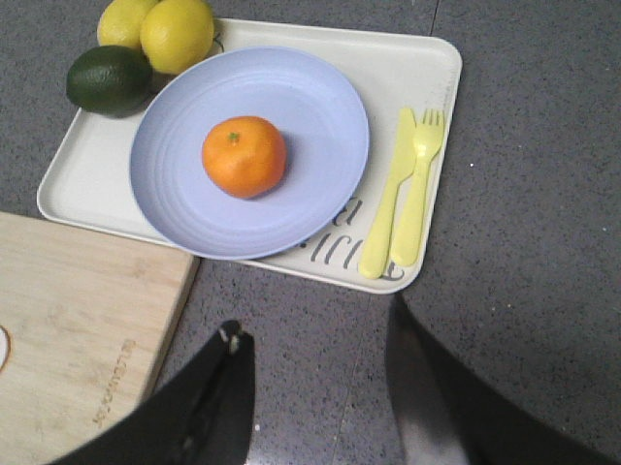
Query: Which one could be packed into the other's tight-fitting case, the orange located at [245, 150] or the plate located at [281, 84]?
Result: the orange
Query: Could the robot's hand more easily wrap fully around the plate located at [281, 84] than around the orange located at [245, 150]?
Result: no
